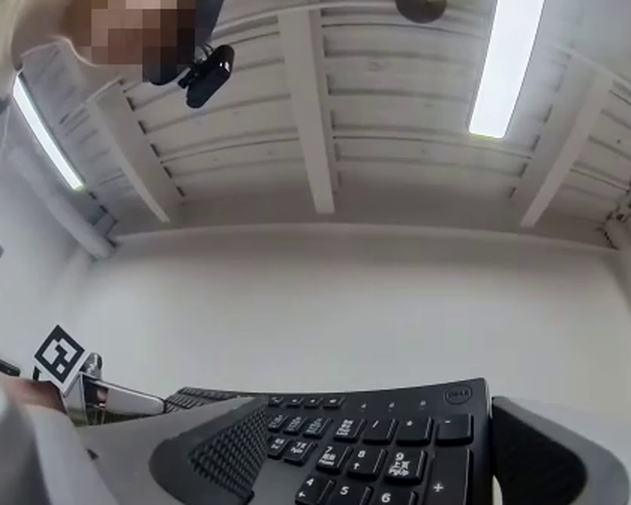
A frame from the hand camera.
1. Less than 67 cm between the lens and the spot at (549,219)? Answer in JSON.
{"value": false}
2. How far away does the spot at (305,89) sit from the point where this was shot? Measure in centimetres. No need to be exact. Answer in JSON.
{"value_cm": 116}
3. I'd like the distance from the camera to the spot at (534,116). Measure in centimetres. No need to be exact. Answer in JSON.
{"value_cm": 103}
4. What's the distance to the spot at (439,271) from the camera position? Measure in centimetres. No need to be exact. Answer in JSON.
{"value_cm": 142}
5. Depth estimate for the spot at (297,360), please. Measure in centimetres. No need to be exact. Answer in JSON.
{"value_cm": 125}
6. The spot at (297,360) is how far from the spot at (439,271)? Measure in centimetres. No need to be exact. Answer in JSON.
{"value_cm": 112}
7. what depth is the spot at (370,327) at
Measure in centimetres. No need to be exact. Answer in JSON.
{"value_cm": 128}
8. Measure the spot at (305,89) to the spot at (549,219), straight line. Measure in centimetres. No need to be exact. Answer in JSON.
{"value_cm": 231}
